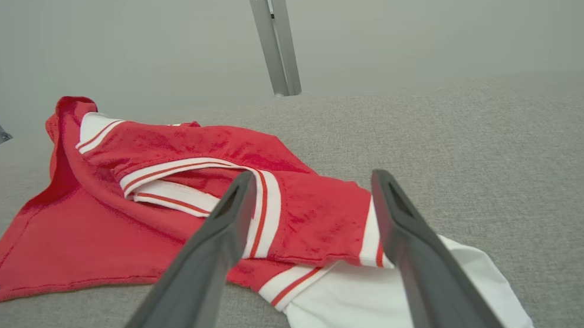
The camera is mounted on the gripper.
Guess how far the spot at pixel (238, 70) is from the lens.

73.3cm.

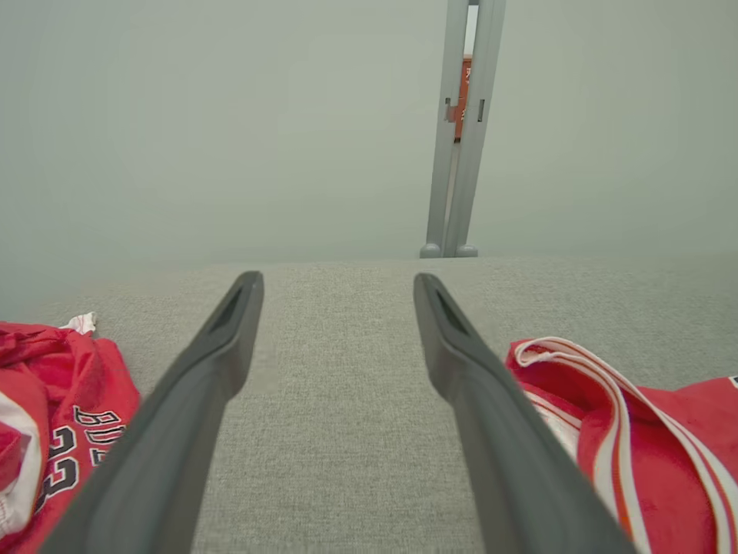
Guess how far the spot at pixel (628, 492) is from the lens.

15.6cm.

